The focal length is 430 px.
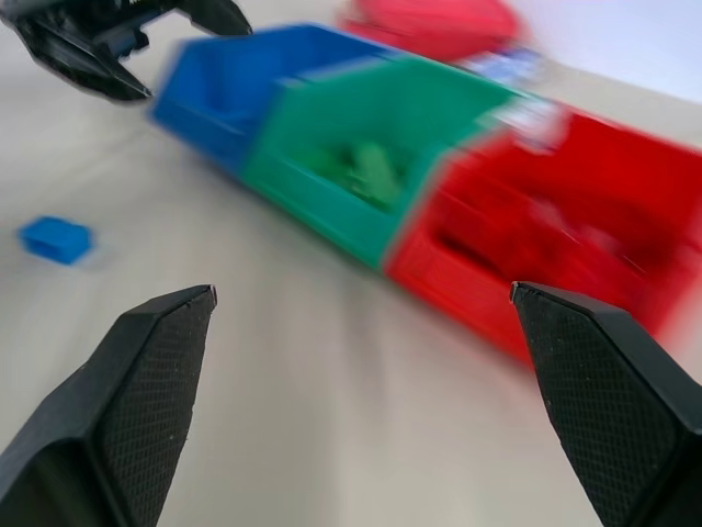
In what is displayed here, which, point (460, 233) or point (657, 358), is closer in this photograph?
point (657, 358)

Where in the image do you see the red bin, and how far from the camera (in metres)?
(572,235), 0.221 metres

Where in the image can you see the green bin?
(369, 148)

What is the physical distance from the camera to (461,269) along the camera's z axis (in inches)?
8.83

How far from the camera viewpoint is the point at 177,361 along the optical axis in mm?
78

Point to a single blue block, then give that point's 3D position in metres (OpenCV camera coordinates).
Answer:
(54, 237), at (-0.168, -0.014, 0.248)

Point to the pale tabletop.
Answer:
(286, 384)

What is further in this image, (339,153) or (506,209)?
(339,153)

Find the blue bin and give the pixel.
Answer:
[237,94]

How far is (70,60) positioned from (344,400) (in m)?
0.217

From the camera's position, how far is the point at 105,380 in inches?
2.37

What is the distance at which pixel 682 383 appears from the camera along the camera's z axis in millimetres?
60

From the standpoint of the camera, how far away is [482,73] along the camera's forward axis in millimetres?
525

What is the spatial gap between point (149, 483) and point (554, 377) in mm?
74

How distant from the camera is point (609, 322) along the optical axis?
0.236 feet

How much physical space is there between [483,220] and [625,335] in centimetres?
16.7

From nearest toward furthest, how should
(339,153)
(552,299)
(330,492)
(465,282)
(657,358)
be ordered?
1. (657,358)
2. (552,299)
3. (330,492)
4. (465,282)
5. (339,153)

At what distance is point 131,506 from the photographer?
0.202 feet

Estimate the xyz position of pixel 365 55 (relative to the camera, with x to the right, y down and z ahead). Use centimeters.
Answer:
(1.7, -17.2, 36.0)

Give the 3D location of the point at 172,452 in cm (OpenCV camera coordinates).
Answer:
(-3.0, 3.3, 7.5)

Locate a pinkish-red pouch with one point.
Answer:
[433, 25]

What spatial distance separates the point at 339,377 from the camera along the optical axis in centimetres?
21.1
